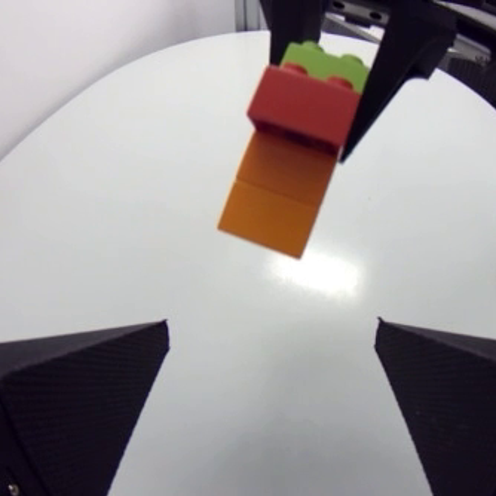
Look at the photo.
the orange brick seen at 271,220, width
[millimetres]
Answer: 18mm
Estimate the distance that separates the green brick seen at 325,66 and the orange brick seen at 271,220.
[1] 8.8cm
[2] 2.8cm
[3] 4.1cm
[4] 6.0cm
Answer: 4
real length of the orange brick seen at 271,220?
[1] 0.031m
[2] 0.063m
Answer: 1
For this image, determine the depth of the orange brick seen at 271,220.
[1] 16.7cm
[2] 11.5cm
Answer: 2
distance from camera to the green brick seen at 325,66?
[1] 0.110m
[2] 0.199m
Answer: 1
